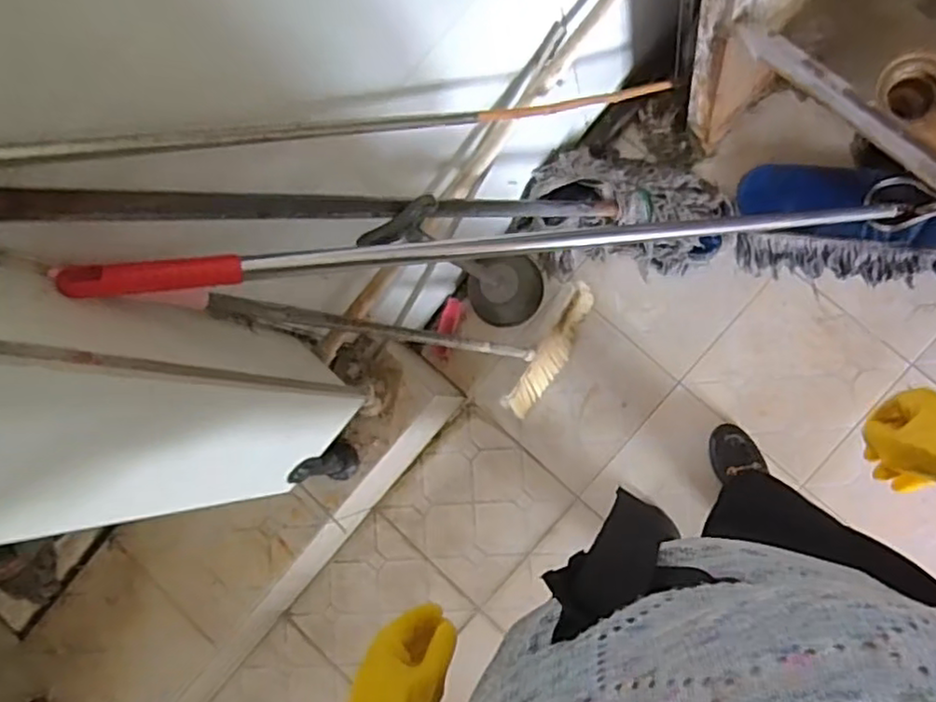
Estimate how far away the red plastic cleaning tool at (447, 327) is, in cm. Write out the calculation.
Opposite edges: (458, 298), (437, 357)
Physical span across the line of sight ≈ 14.3 cm
Span in pixels = √((458 − 437)² + (357 − 298)²) = 63 px
Focal length ≈ 660 px
Depth = focal length × physical span ÷ span in pixels = 660 × 14.3 ÷ 63 = 149.8 cm
